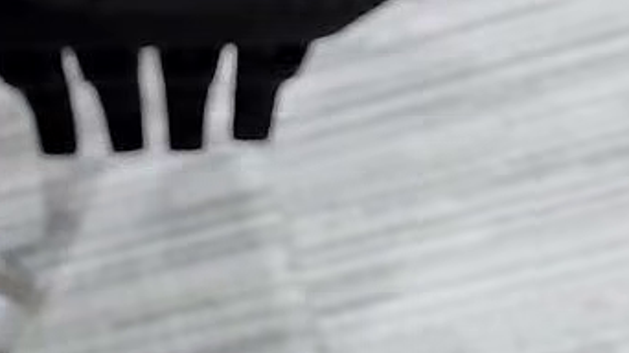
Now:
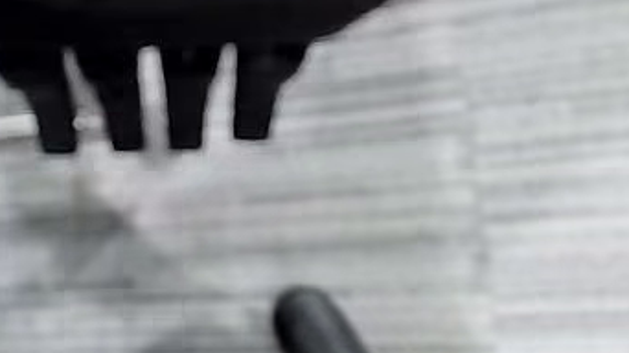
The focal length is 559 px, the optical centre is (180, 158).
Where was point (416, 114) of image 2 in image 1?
[248, 229]
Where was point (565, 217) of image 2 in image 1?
[378, 301]
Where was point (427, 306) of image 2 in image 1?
out of view
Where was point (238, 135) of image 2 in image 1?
on the gripper
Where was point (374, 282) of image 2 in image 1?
out of view
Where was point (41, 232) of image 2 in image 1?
out of view
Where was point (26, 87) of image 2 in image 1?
on the gripper
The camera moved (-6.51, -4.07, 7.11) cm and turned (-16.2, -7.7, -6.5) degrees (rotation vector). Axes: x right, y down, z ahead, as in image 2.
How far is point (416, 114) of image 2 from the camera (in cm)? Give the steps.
Same point in image 1: (248, 229)
Lens distortion: small
Without the rotation = (248, 229) rotated by (16.2, 7.7, 6.5) degrees = (327, 82)
Disparity in x = 327 - 416 = -89 px
Pixels from centre = 327 - 180 = 147 px
Depth = (focal length * move right - pixels from centre * move ahead) / disparity = (559 * (-6.51) - 147 * 7.11) / (-89) = (-3639.09 - 1045.17) / (-89) = -4684.26 / (-89) = 52.6 cm
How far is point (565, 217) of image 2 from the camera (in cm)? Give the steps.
Same point in image 1: (378, 301)
Lens distortion: small
Without the rotation = (378, 301) rotated by (16.2, 7.7, 6.5) degrees = (449, 169)
Disparity in x = 449 - 565 = -116 px
Pixels from centre = 449 - 180 = 269 px
Depth = (focal length * move right - pixels from centre * move ahead) / disparity = (559 * (-6.51) - 269 * 7.11) / (-116) = (-3639.09 - 1912.59) / (-116) = -5551.68 / (-116) = 47.9 cm
